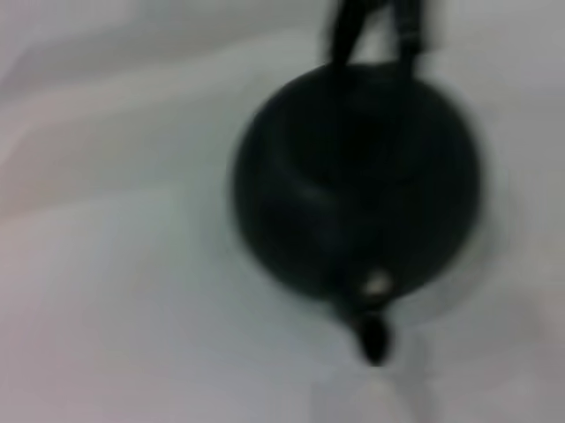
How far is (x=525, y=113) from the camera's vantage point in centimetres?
35.3

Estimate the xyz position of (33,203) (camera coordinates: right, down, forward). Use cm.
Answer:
(-15.8, -0.6, 33.3)

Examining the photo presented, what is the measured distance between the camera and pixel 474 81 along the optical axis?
0.368m

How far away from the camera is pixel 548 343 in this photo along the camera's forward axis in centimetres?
27.4

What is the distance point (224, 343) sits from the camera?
0.923ft

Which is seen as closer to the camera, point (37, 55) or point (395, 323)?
point (395, 323)

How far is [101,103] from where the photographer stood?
1.233 ft

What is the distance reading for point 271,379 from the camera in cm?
27.0

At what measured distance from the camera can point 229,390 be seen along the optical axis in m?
0.268

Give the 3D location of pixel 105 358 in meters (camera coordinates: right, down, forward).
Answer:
(-0.095, 0.076, 0.279)

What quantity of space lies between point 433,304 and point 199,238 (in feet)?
0.452

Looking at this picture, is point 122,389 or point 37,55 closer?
point 122,389

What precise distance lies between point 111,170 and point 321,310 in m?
0.164

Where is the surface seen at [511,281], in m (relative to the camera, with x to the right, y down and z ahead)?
(0.121, 0.037, 0.293)

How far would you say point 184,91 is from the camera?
1.243 ft

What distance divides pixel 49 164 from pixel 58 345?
0.125 meters

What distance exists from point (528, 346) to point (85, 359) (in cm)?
22.7

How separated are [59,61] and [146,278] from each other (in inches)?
7.86

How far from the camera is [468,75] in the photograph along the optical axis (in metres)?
0.371

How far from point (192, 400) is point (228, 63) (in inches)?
9.38

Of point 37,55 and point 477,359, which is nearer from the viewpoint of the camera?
point 477,359
